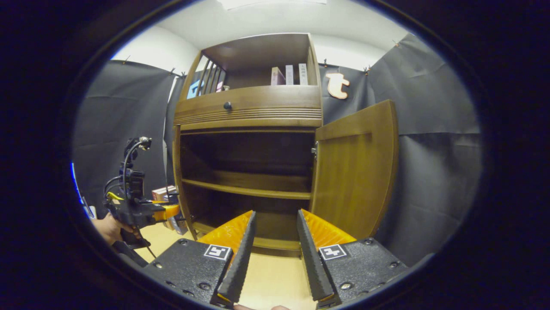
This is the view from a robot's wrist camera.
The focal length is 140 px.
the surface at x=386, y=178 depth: 0.09 m
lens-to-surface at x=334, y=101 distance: 0.85 m
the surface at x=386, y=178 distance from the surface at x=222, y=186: 0.48 m
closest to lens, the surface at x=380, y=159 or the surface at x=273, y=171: The surface at x=380, y=159
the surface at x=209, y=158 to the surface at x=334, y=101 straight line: 0.92 m
